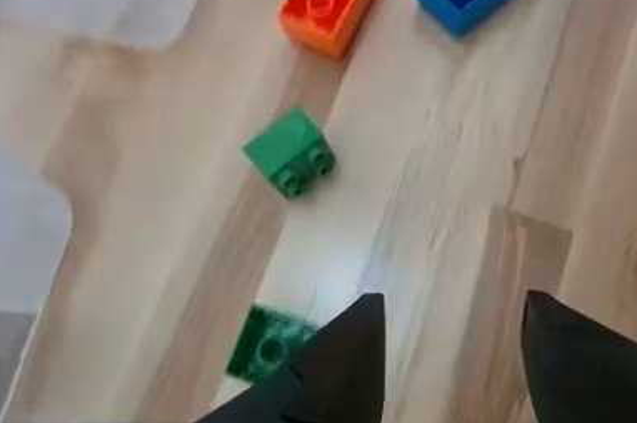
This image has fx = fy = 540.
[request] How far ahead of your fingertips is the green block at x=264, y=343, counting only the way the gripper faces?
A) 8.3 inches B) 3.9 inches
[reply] B) 3.9 inches
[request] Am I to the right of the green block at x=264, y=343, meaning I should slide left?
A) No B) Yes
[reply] B) Yes
